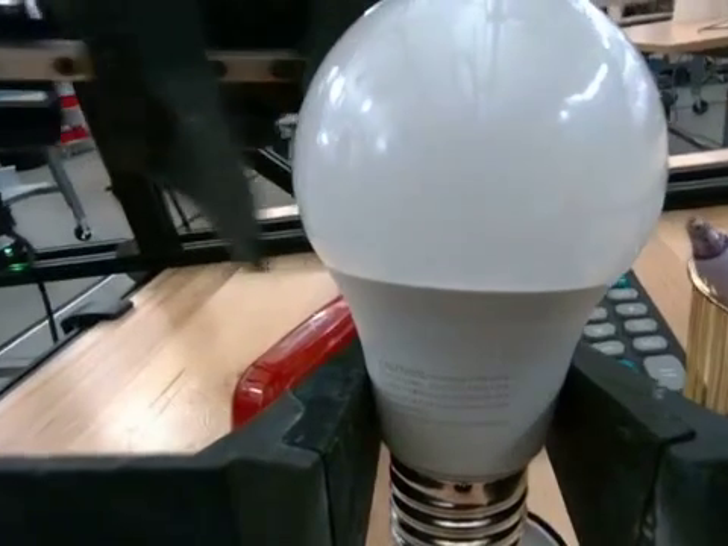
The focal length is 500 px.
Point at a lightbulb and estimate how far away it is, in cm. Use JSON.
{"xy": [481, 141], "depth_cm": 5.7}
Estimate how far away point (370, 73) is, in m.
0.061
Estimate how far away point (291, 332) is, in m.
0.240
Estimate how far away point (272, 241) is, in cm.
51.9
